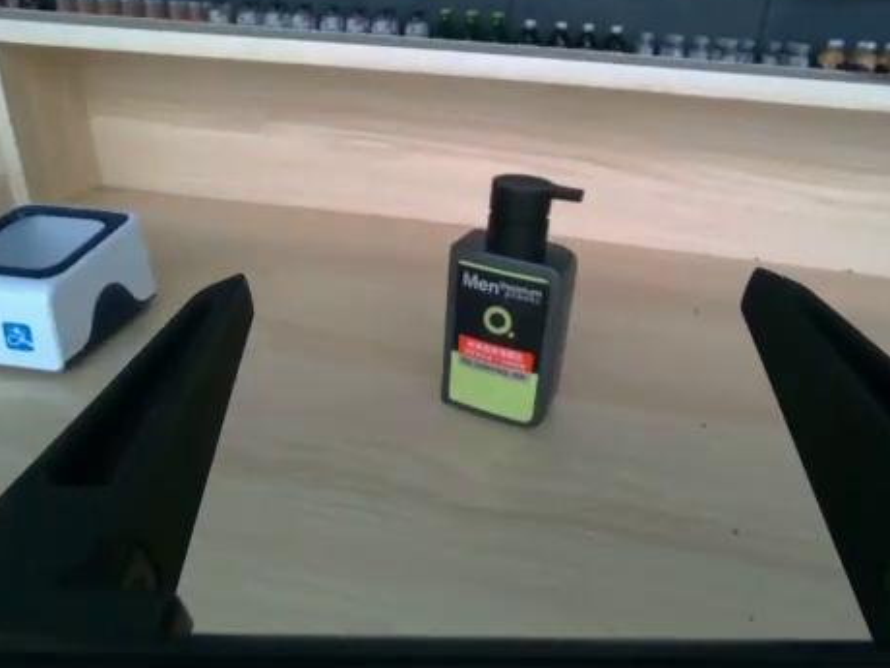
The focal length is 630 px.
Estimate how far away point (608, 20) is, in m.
1.824
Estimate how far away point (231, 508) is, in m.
0.303
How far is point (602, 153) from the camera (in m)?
0.585
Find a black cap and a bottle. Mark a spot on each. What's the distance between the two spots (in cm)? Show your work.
Black cap: pixel (521, 202), depth: about 33.0 cm
Bottle: pixel (511, 270), depth: about 34.2 cm
Difference across the image: about 3.5 cm
Depth difference = 34.2 - 33.0 = 1.2 cm
Straight-line distance = sqrt(difference across the image^2 + depth difference^2) = sqrt(3.5^2 + 1.2^2) = 3.7 cm
